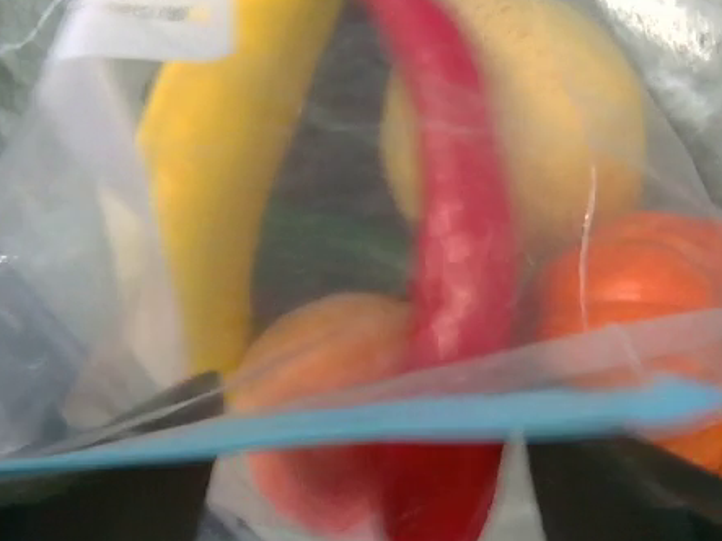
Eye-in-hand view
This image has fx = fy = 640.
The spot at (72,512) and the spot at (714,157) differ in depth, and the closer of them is the spot at (72,512).
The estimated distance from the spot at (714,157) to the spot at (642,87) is 3.5 cm.
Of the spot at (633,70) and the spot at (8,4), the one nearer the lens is the spot at (633,70).
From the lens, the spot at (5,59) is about 38.1 cm away.
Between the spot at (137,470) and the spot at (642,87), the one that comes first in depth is the spot at (137,470).
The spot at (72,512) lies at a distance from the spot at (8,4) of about 37.2 cm.
